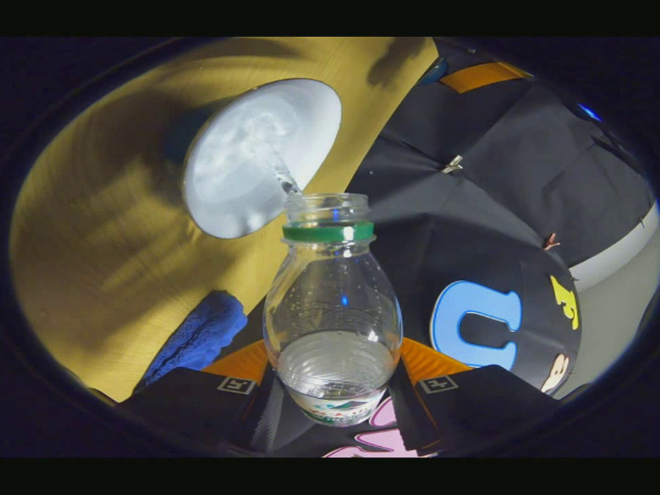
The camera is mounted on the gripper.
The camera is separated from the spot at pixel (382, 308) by 86 millimetres.
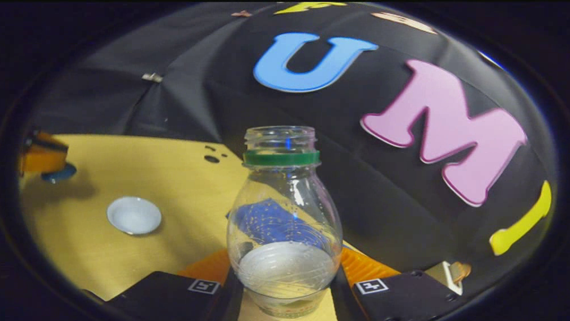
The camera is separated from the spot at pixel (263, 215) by 80 millimetres.
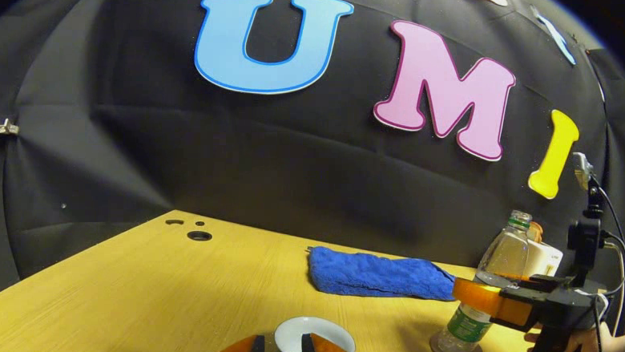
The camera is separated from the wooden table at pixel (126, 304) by 220 millimetres.
